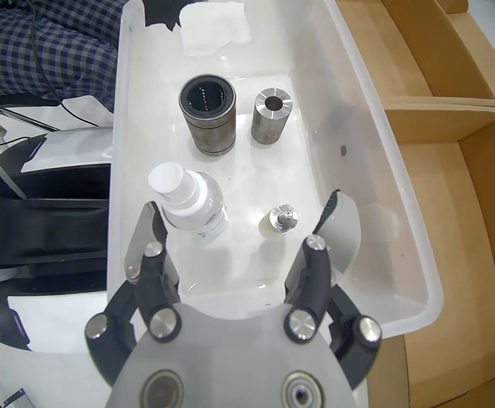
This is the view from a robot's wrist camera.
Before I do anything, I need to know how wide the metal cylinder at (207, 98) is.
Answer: About 4.7 cm across.
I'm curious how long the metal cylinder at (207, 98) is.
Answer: close to 8.0 cm
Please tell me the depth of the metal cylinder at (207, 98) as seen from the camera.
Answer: 18.6 cm from the camera.
